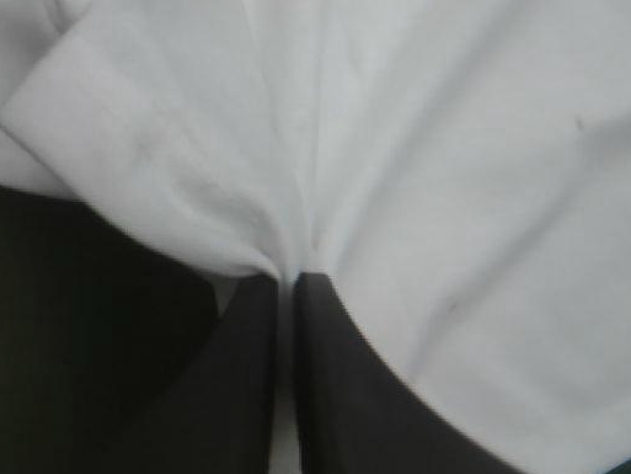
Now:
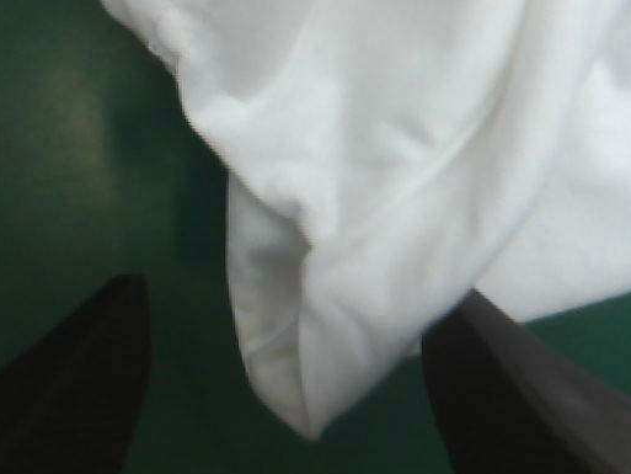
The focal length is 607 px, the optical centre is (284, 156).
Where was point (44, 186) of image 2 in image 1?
out of view
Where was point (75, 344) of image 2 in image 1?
on the gripper
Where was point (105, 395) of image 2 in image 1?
on the gripper
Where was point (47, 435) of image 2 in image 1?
on the gripper
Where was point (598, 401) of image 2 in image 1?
on the gripper
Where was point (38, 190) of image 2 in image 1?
out of view
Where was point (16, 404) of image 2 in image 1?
on the gripper
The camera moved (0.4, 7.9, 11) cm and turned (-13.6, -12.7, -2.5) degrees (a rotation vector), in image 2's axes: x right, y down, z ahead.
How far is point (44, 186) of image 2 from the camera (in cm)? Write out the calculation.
In image 1: out of view, so can't triangulate
Estimated depth ~ 13.5 cm
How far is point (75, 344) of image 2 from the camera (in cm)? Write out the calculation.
In image 1: it moves with the camera, so can't triangulate
Estimated depth ~ 8.9 cm
